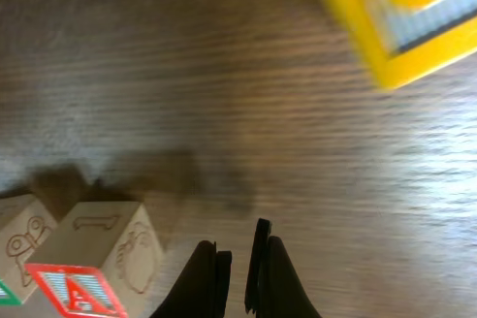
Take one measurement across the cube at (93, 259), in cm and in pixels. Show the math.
Real size ≈ 4.6 cm
Endpoints: (28, 259), (161, 259)
Size in the image = 161 - 28 = 133 px
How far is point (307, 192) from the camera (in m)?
0.099
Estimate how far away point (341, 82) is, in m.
0.080
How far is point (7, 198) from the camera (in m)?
0.135
